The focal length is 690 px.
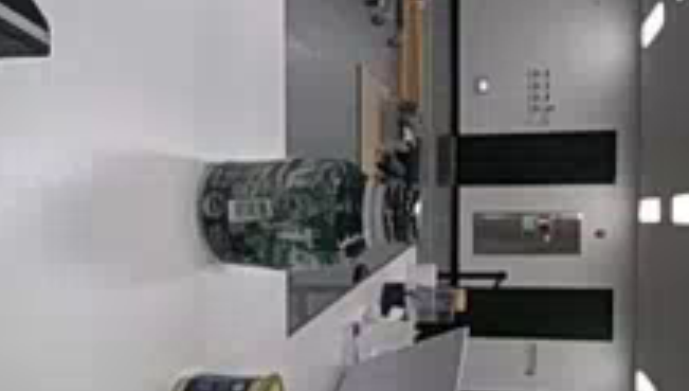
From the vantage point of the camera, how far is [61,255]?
0.966ft

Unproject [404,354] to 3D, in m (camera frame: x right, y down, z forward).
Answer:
(0.104, 0.274, 1.162)

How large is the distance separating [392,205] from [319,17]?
364.5 cm

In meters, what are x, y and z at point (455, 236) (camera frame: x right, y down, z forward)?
(1.350, 0.512, 8.316)

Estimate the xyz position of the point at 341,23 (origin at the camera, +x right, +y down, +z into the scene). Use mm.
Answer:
(-17, -1039, 4320)

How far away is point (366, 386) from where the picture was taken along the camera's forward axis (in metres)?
1.121

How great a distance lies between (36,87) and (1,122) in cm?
2.6

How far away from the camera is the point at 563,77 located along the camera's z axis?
7714 millimetres

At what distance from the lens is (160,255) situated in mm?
377

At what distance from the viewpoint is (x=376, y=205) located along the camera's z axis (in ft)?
1.356

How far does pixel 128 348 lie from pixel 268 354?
21.1 centimetres

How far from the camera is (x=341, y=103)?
13.961 feet

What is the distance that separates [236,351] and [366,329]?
0.894 metres

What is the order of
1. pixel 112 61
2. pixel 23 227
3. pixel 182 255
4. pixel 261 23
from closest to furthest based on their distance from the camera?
pixel 23 227
pixel 112 61
pixel 182 255
pixel 261 23

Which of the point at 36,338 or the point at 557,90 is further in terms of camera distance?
the point at 557,90

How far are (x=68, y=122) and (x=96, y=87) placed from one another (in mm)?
30

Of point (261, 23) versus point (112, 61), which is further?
point (261, 23)

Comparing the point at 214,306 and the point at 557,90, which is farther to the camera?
the point at 557,90

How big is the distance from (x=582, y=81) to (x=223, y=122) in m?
7.759

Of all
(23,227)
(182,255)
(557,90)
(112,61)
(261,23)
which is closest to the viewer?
(23,227)

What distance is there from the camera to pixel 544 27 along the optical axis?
7.832 meters

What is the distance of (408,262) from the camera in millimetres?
1799

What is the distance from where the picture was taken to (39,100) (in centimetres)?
28.7
